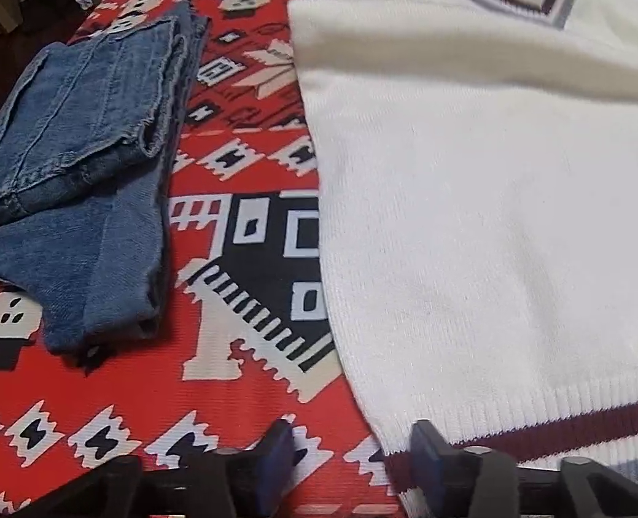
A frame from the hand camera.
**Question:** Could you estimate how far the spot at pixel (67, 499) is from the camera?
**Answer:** roughly 7.3 cm

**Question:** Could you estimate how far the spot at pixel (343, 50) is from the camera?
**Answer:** roughly 27.3 cm

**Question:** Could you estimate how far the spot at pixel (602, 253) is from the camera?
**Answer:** roughly 20.7 cm

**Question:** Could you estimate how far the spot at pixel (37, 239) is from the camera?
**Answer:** roughly 23.1 cm

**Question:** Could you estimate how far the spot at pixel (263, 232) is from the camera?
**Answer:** roughly 23.8 cm

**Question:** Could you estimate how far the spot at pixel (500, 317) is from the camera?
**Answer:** roughly 19.2 cm

